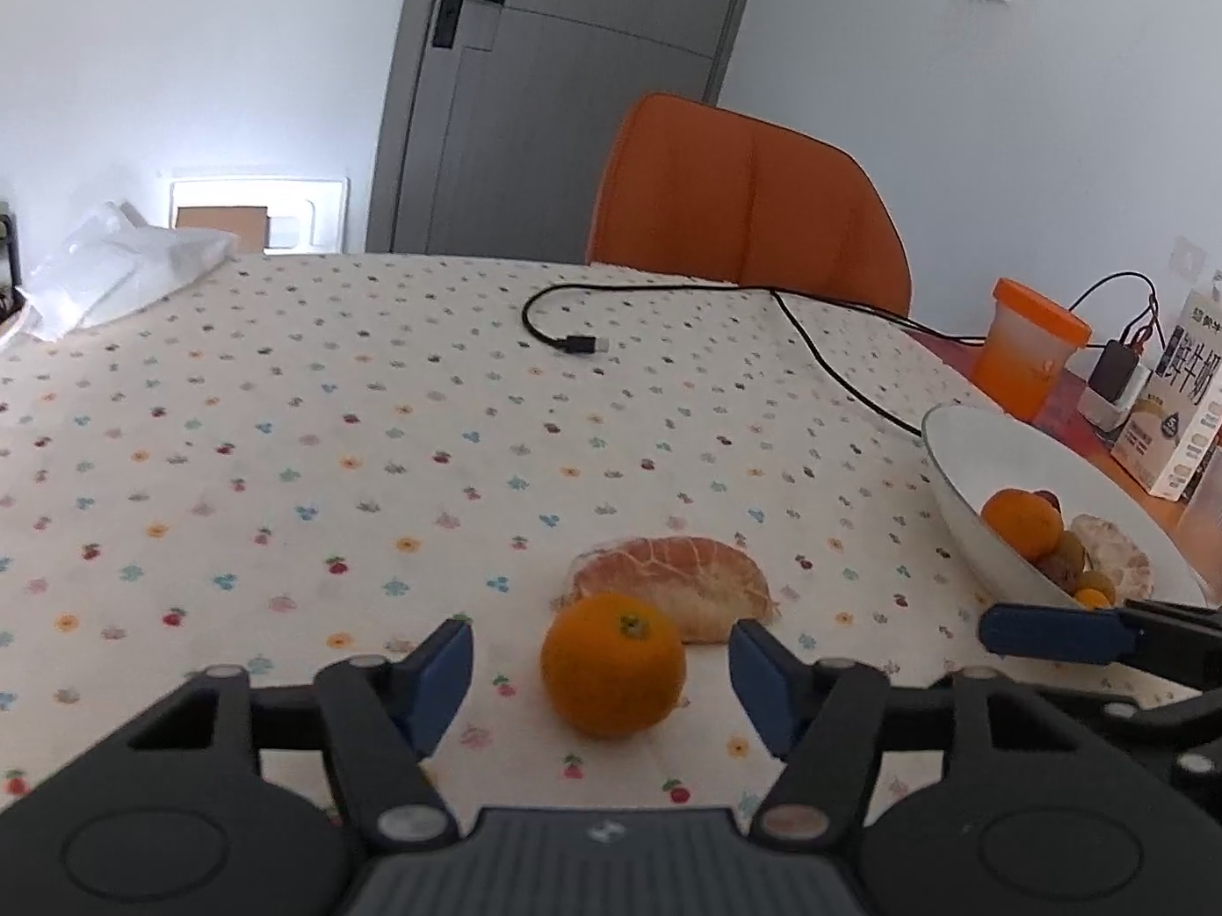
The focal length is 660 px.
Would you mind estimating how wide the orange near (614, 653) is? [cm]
3.7 centimetres or so.

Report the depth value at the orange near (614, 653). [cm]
It's about 15.9 centimetres away.

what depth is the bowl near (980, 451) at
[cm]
35.2 centimetres, roughly.

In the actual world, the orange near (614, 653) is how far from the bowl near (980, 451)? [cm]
approx 30.4 centimetres

